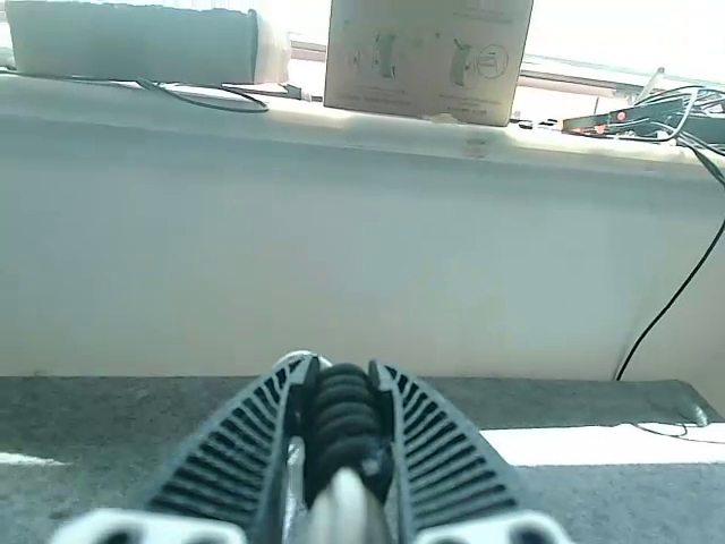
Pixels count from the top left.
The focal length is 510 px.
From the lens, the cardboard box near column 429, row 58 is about 0.20 metres away.
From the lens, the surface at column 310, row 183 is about 0.28 metres away.
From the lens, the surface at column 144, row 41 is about 0.16 metres away.
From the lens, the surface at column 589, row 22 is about 0.41 metres away.
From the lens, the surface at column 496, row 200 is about 0.30 metres away.
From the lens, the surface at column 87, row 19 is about 0.16 metres away.
